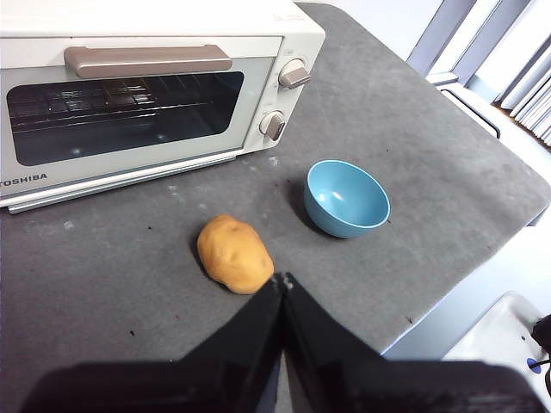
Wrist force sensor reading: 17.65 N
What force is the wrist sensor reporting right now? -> The wrist sensor is reporting 17.65 N.
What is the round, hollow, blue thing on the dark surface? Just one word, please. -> Bowl
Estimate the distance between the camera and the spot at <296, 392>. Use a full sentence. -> The spot at <296, 392> has a depth from the camera of 0.10 m.
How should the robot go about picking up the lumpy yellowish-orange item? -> Close the gripper gently around its middle, since its rounded, uneven shape could roll or slip.
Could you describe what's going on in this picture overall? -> A white toaster oven with two knobs sits at the back of a dark grey tabletop. In front of it are a lumpy yellowish-orange item that looks like a potato and a small blue bowl. The dark fingers of a gripper reach in from the bottom of the view.
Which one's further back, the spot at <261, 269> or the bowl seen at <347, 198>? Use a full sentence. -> Between the spot at <261, 269> and the bowl seen at <347, 198>, the object deeper in the scene is the bowl seen at <347, 198>.
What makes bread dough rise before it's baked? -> Gas produced by yeast
